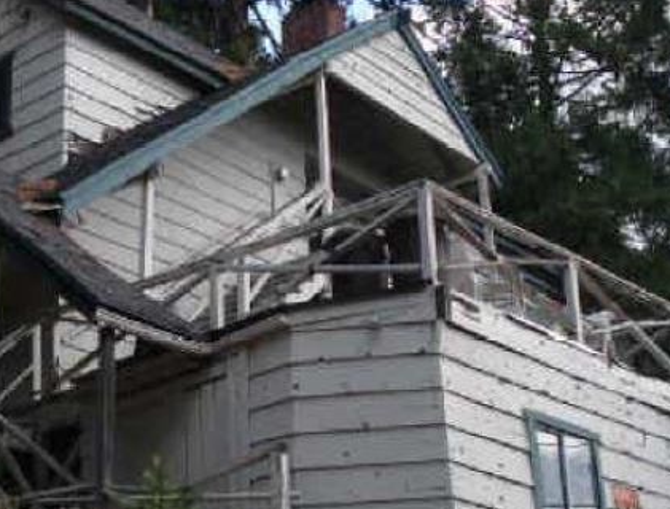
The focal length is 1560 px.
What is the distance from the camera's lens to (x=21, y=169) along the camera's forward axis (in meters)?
17.9

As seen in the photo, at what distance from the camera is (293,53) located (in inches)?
755

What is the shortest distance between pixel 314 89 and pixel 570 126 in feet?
38.8

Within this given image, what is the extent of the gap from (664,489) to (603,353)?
1474mm

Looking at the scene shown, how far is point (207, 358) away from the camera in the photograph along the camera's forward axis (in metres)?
13.6

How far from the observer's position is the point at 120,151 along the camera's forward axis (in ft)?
54.5

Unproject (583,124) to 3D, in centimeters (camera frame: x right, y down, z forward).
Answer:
(464, -242, 2955)

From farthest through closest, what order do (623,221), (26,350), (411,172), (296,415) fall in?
(623,221)
(411,172)
(26,350)
(296,415)

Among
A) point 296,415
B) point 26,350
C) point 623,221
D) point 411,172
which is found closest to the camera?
point 296,415

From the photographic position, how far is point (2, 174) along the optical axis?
16.1m

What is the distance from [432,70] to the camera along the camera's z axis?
20206mm

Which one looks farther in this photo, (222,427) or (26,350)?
(26,350)

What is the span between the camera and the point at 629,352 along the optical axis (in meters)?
18.3

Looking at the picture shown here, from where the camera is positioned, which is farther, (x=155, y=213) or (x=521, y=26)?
(x=521, y=26)

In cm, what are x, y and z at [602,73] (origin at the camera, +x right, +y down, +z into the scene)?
(523, -353, 3100)

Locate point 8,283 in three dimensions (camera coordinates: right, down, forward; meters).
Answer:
(-3.33, 0.30, 15.78)

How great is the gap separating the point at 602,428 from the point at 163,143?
536cm

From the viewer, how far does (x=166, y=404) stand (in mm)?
13963

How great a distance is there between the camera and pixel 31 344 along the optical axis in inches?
646

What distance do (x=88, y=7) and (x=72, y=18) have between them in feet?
0.74

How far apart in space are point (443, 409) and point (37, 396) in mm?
4363

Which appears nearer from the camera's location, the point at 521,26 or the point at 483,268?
the point at 483,268

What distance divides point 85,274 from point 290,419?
2.08 metres
